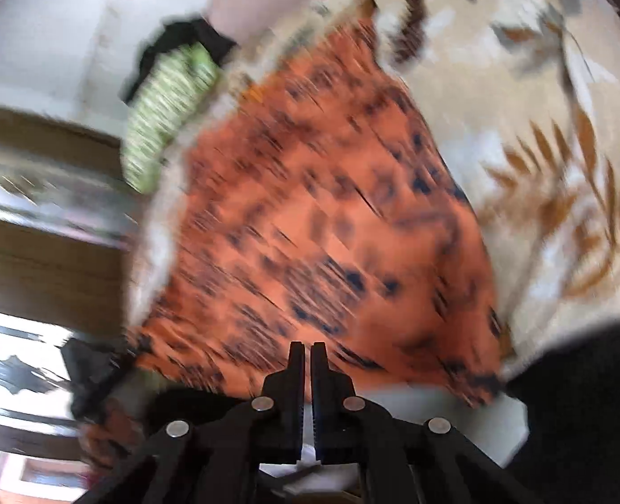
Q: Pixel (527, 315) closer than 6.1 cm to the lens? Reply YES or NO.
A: NO
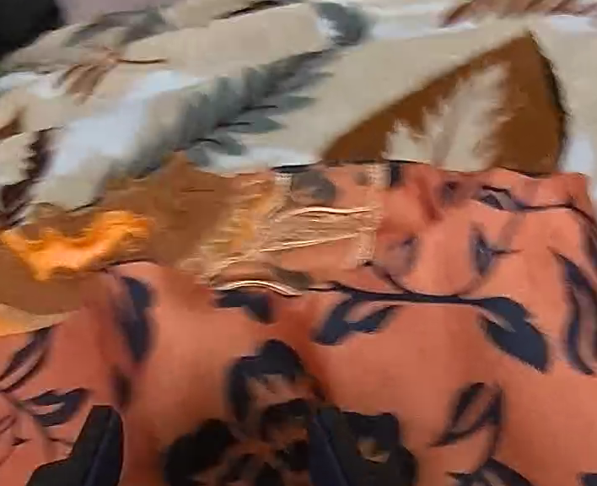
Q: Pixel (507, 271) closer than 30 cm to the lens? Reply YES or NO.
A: YES
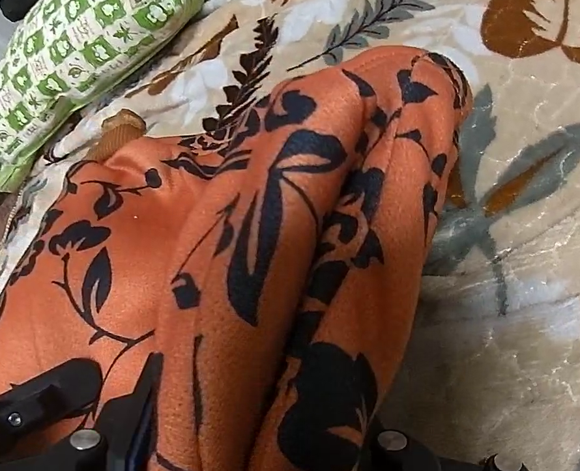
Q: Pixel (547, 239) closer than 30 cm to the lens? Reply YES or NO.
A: YES
